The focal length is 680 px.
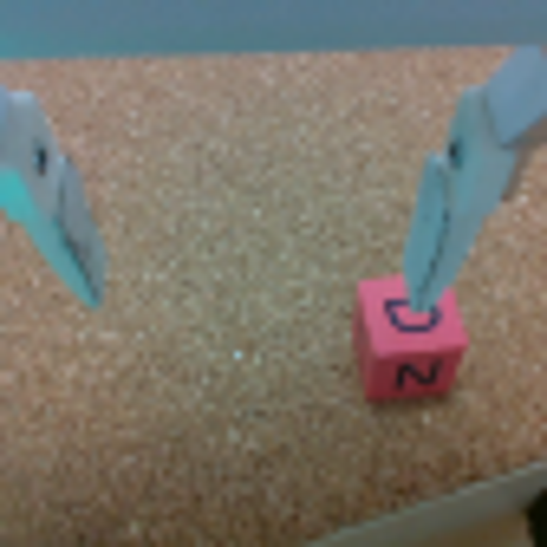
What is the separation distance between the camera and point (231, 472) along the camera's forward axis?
25.5cm

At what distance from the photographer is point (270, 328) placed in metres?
0.291

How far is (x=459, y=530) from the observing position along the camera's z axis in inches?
9.46

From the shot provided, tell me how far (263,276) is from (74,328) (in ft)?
0.277

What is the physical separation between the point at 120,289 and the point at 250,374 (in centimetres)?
7.3

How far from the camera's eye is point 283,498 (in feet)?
0.816

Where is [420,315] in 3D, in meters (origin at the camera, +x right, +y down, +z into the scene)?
(0.052, 0.015, 0.253)

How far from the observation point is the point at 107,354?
286 mm

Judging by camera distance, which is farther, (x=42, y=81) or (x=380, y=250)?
(x=42, y=81)

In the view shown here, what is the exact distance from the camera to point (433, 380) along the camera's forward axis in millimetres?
262

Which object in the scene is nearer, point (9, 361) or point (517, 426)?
point (517, 426)

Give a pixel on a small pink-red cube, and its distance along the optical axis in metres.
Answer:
(413,341), 0.247 metres

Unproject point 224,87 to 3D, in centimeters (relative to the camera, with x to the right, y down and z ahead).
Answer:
(-3.1, -10.5, 38.6)

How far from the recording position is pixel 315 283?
0.305 m

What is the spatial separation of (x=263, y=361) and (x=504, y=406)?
9.6 centimetres

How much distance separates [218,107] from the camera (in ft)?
1.234

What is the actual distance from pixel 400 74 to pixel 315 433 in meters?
0.221

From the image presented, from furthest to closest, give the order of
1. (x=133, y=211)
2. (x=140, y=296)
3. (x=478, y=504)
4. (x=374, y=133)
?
1. (x=374, y=133)
2. (x=133, y=211)
3. (x=140, y=296)
4. (x=478, y=504)
